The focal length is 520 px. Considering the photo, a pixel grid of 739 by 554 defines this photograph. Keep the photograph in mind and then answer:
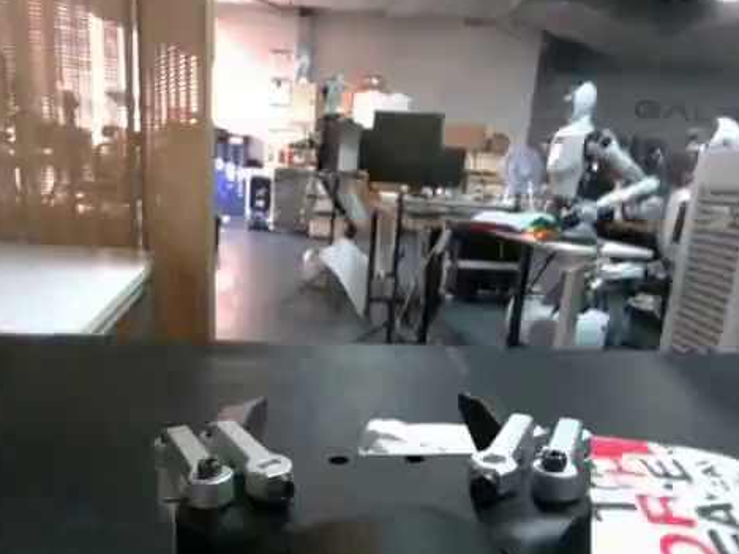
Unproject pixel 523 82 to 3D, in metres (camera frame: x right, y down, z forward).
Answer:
(2.014, -2.554, 6.985)

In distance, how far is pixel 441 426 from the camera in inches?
19.76

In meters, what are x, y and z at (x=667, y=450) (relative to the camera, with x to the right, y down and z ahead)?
(0.252, 0.147, 0.453)

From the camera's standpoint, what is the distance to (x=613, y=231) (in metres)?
2.94

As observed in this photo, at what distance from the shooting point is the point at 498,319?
366.6cm

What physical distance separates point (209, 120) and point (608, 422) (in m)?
0.85

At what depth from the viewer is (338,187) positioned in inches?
156.54

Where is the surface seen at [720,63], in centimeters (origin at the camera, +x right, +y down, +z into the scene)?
(450.2, -273.9, 694.8)

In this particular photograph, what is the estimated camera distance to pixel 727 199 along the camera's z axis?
1.47 meters

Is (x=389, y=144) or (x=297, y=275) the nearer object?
(x=389, y=144)

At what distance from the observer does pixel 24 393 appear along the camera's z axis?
0.48m

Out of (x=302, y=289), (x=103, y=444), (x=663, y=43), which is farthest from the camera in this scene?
(x=663, y=43)

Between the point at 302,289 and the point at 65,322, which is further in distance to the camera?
the point at 302,289

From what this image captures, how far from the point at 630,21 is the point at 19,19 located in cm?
761.0

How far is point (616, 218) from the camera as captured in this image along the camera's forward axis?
2.89 meters

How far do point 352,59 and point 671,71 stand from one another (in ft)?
13.64

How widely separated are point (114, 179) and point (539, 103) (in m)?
6.84

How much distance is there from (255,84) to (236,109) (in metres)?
0.41

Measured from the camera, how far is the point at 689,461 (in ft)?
1.43

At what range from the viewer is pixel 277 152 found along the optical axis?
6.85m

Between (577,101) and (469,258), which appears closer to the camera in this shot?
(577,101)

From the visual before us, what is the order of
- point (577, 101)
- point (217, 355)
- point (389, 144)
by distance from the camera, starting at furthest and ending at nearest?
point (577, 101) → point (389, 144) → point (217, 355)

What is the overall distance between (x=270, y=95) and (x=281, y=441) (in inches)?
270.22
